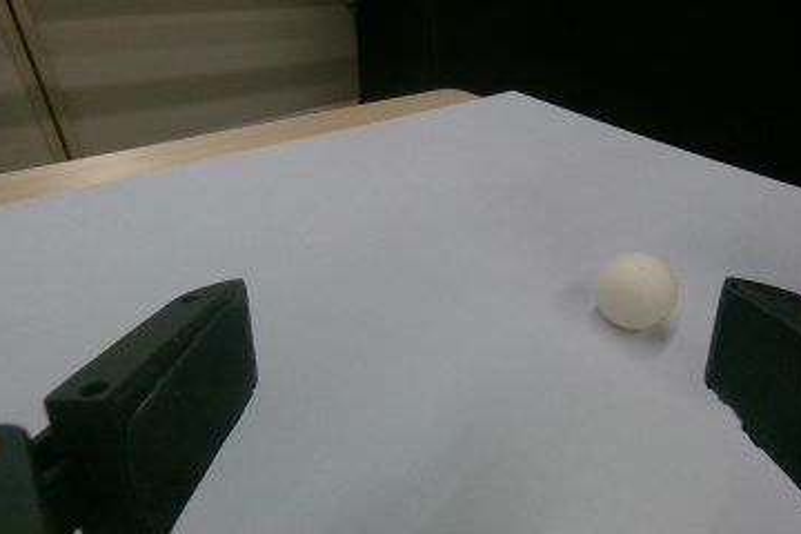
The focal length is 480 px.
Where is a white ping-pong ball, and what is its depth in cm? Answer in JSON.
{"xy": [637, 283], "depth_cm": 23.2}
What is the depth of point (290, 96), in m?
1.599
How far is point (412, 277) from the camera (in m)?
0.276
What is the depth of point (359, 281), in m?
0.268
